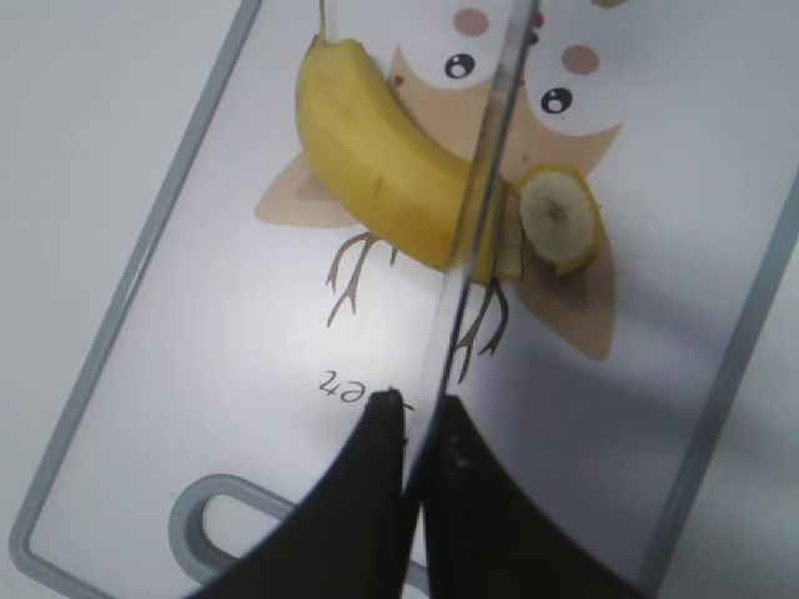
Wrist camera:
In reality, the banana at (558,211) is 0.025m wide.
